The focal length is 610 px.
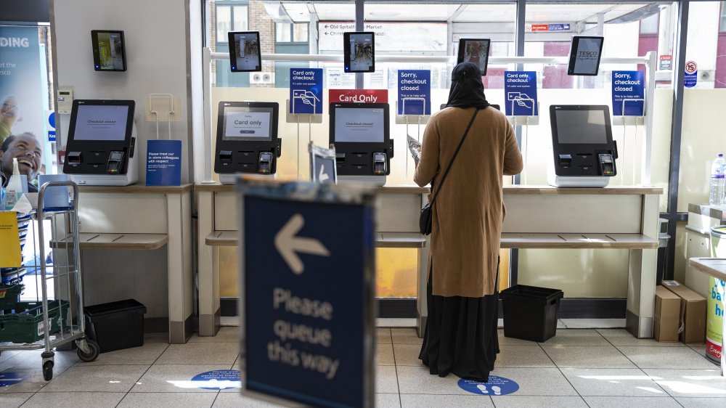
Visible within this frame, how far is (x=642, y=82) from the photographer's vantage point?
4.46 m

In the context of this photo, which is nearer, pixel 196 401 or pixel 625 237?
pixel 196 401

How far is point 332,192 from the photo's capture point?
4.56 feet

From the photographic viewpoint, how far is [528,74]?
14.5 feet

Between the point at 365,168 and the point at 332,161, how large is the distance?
6.33 feet

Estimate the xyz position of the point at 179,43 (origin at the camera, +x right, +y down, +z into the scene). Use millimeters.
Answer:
(-1333, -1164, 4426)

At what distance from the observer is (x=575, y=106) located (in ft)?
14.5

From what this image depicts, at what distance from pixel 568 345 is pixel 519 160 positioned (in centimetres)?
152

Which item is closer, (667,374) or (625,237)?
(667,374)

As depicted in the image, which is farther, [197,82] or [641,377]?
[197,82]

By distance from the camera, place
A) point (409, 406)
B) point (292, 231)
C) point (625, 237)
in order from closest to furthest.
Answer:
point (292, 231) → point (409, 406) → point (625, 237)

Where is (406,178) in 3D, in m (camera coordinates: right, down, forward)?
(0.34, -0.19, 4.72)

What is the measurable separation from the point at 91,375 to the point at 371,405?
2830mm

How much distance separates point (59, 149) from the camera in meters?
4.39

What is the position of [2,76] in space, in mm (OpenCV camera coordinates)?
(-3083, -1090, 5207)

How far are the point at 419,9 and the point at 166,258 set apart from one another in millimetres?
2764

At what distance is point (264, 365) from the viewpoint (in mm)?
1543

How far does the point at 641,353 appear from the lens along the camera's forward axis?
13.4 ft

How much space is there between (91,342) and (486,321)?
2471 millimetres

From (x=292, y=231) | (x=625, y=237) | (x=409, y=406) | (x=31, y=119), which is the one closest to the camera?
(x=292, y=231)

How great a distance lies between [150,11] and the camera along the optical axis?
440 cm

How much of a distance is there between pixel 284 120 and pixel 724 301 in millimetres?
3265

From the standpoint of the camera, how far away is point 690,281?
464cm
